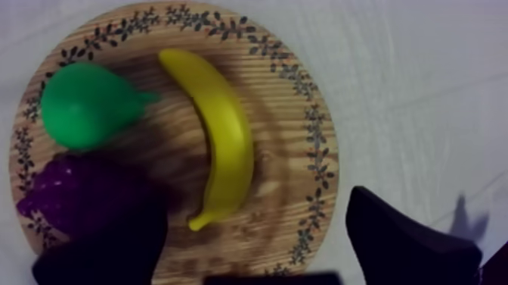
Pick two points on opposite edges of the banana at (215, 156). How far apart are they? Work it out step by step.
Physical size ~ 13.9 cm
Edges: (197, 55), (226, 216)
Size in pixels = sqrt((226 - 197)**2 + (216 - 55)**2) = 164 px
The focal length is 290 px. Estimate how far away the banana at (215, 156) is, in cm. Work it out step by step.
Distance from the camera = focal length * physical size / size in pixels = 290 * 13.9 / 164 = 24.6 cm
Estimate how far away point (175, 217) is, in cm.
26.4
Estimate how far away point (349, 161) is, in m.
0.300
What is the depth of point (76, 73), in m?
0.181
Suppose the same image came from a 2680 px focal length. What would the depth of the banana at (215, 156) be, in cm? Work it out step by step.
Distance from the camera = focal length * physical size / size in pixels = 2680 * 13.9 / 164 = 227.1 cm
